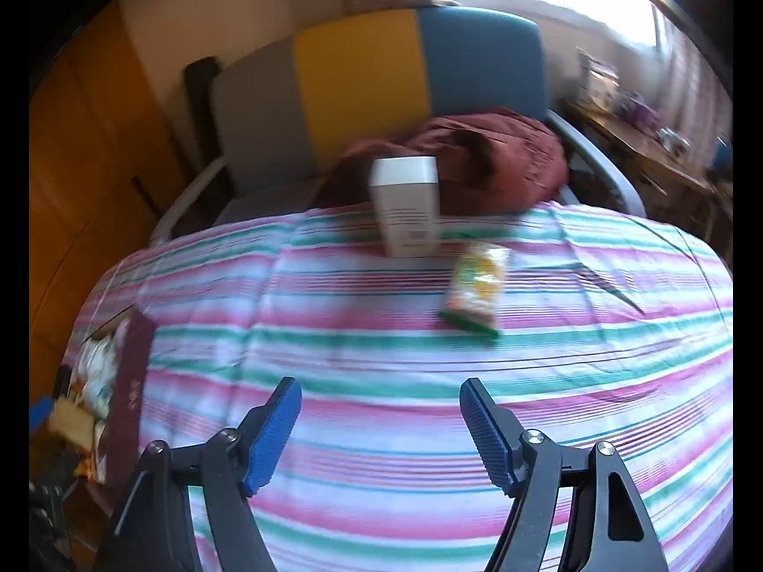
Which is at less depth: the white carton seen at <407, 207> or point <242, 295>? That would be the white carton seen at <407, 207>.
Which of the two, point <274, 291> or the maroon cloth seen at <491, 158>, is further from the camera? Farther: point <274, 291>
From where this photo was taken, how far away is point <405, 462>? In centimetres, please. The depth is 18.1 cm.
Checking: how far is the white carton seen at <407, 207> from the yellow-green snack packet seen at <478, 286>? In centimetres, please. They're about 9.7 cm apart.
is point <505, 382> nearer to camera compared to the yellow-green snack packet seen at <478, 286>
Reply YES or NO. YES
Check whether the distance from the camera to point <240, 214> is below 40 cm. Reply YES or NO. NO
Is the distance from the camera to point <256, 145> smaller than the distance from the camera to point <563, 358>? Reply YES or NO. NO
